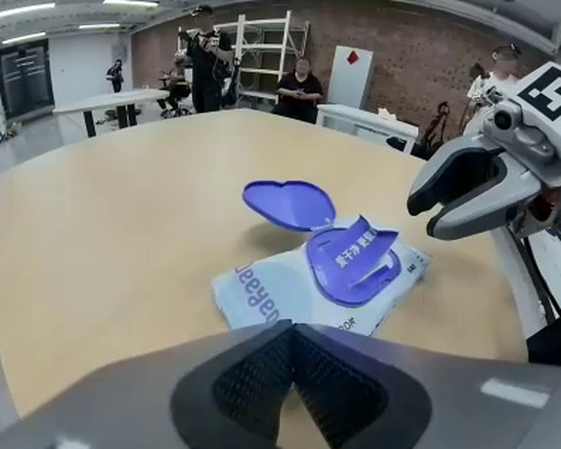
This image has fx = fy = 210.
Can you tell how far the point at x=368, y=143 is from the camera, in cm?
approximately 76.2cm
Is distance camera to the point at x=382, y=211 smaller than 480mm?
yes
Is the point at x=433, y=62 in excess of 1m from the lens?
yes
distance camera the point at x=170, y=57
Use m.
approximately 4.938m
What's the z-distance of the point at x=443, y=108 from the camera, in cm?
approximately 217.4cm
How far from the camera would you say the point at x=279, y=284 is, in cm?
approximately 15.8cm
